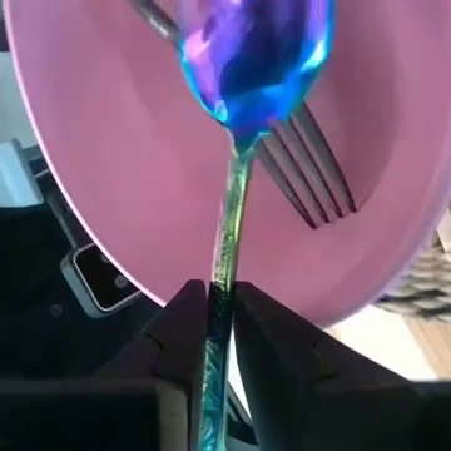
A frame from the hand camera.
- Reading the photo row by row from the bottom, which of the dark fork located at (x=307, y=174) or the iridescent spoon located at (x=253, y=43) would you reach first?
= the dark fork
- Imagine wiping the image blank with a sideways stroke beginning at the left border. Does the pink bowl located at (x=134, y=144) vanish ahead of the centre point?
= yes
